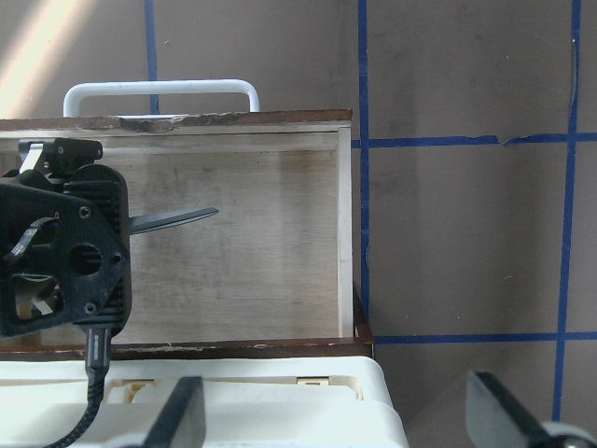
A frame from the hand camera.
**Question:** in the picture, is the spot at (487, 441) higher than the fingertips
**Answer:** no

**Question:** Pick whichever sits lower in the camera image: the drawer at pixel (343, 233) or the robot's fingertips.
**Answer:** the robot's fingertips

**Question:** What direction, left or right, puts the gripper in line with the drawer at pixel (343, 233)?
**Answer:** right

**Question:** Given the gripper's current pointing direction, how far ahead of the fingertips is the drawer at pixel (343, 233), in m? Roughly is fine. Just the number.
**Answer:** 0.20

